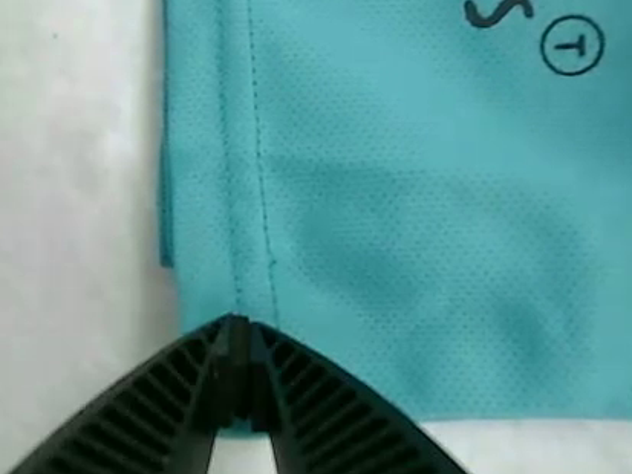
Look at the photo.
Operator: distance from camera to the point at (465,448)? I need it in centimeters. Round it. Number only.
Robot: 14
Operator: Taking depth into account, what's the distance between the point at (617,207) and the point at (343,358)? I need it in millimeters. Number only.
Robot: 58
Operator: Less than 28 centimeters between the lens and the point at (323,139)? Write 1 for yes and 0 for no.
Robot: 1
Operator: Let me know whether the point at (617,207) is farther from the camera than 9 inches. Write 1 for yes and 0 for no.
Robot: 0
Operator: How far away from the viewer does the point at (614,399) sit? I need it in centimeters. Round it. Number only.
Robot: 13
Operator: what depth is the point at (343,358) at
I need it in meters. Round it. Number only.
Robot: 0.14
